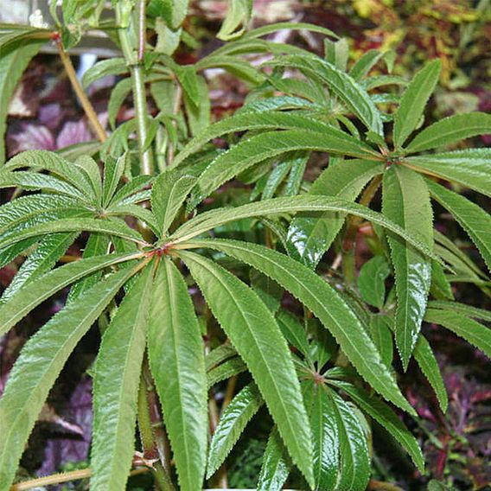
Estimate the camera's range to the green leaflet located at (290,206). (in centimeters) Maybe 47.0 cm.
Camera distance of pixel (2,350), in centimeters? Pixel (2,350) sits about 74.0 cm away.
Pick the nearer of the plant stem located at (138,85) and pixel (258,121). Pixel (258,121) is in front.
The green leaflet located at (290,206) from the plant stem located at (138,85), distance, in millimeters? approx 201 mm
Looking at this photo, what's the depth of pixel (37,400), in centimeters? The depth is 43.1 cm.
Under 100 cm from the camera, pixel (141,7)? Yes
